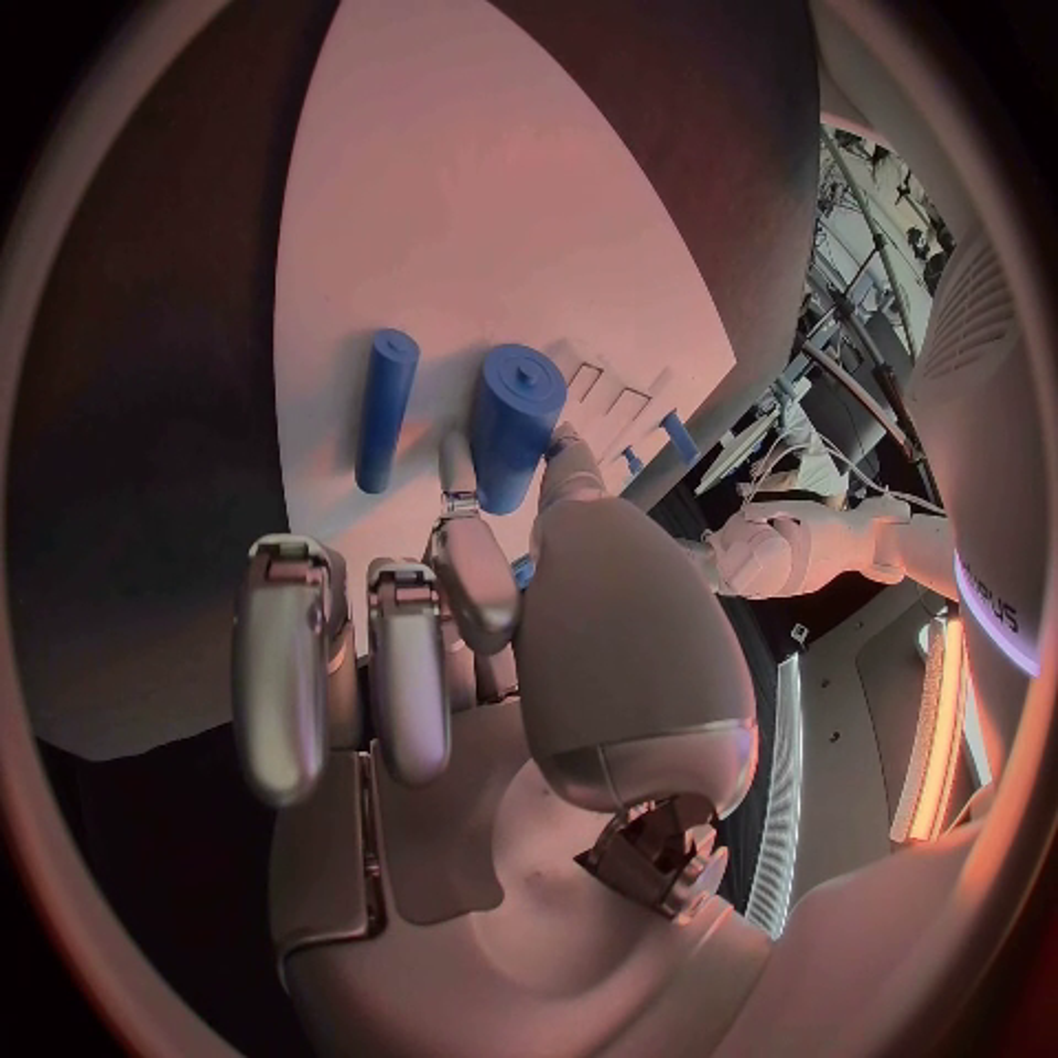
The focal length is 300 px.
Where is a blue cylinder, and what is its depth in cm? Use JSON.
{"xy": [395, 358], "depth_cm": 7.1}
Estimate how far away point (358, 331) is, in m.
0.072
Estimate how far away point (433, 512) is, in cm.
16.7
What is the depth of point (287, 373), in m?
0.067
